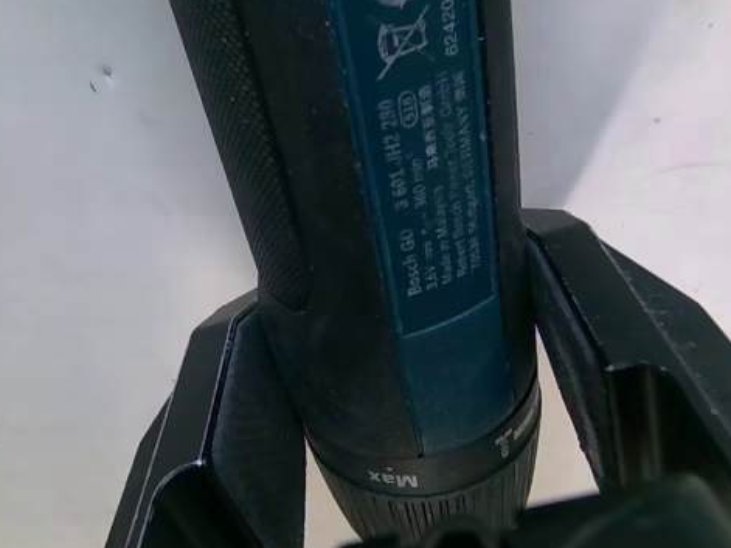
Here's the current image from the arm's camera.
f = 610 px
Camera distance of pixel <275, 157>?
about 2.4 inches
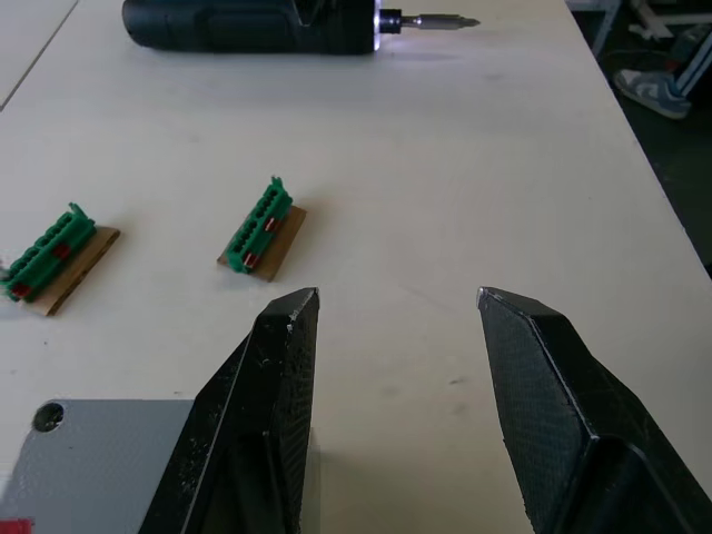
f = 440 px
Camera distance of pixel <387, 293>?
about 7.6 inches
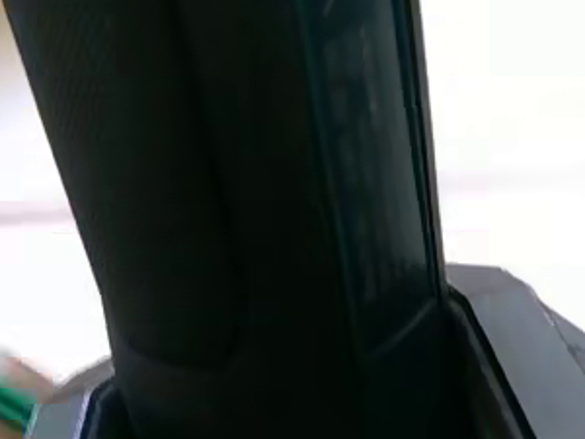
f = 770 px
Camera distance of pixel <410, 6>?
about 2.5 inches
